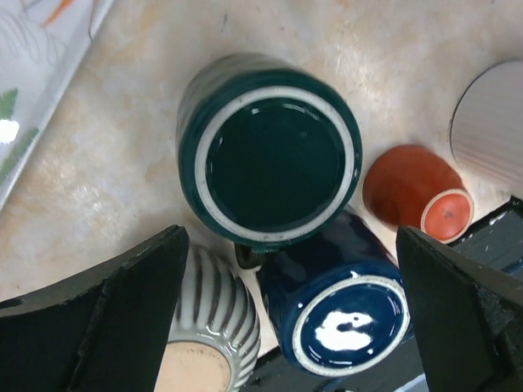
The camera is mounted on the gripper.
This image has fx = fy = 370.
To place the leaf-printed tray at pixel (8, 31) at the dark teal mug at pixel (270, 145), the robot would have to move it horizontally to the right in the image.
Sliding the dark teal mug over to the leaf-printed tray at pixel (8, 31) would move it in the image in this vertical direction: up.
